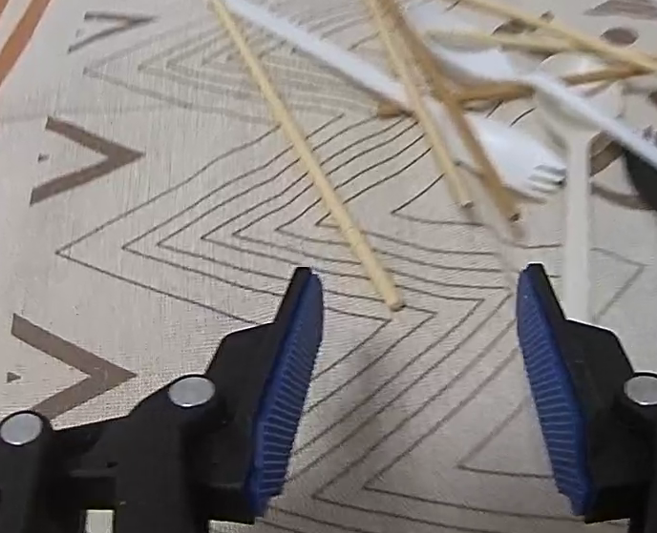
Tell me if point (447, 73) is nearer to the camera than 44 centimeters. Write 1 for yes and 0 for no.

1

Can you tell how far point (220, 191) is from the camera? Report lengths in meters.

0.198 meters or so.

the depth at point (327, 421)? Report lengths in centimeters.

Depth: 15.5 centimeters.

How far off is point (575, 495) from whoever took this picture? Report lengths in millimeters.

Point (575, 495) sits about 73 millimeters away.

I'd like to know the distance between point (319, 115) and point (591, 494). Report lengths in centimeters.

About 17.5 centimeters apart.

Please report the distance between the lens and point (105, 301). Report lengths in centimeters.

17.6 centimeters, roughly.

